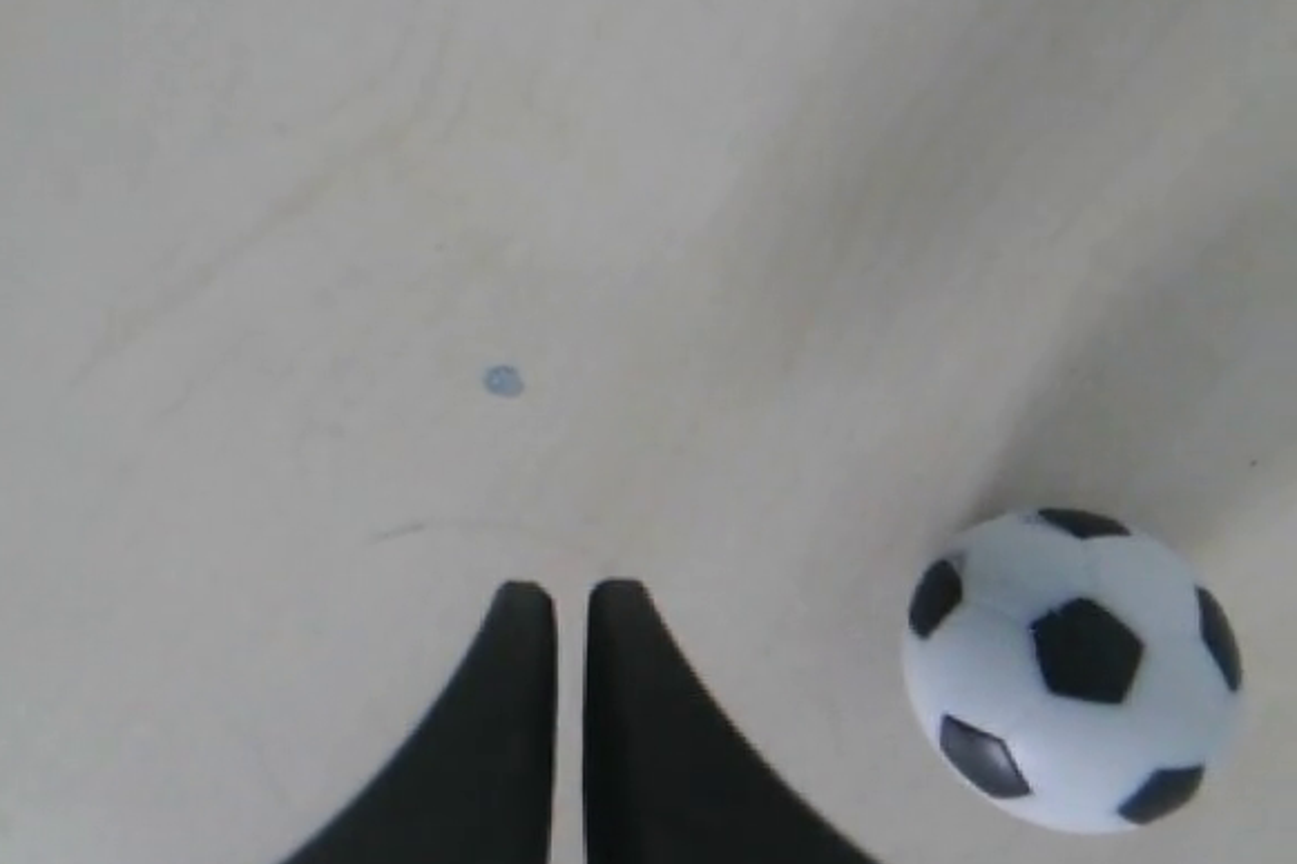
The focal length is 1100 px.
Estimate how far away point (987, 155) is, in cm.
13.3
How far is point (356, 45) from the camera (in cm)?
13.1
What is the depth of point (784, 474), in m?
0.143
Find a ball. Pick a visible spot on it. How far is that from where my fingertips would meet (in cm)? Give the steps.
Where the fingertips would meet: at (572, 661), depth ≈ 12.0 cm
Ball: at (1070, 655), depth ≈ 11.4 cm
Ahead = object depth − fingertip depth = 11.4 − 12.0 = -0.6 cm
Right of the fingertips ≈ 5.1 cm
Down from the fingertips ≈ -0.3 cm
Total distance = √(ahead² + right² + down²) = √((-0.6)² + 5.1² + (-0.3)²) = 5.1 cm
